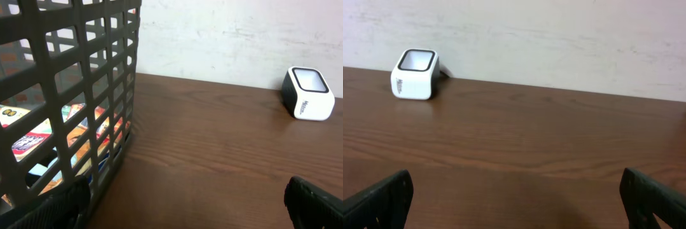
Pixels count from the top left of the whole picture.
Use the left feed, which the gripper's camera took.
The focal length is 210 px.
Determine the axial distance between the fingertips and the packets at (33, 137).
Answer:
13.9 cm
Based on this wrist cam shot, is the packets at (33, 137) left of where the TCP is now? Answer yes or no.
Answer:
yes
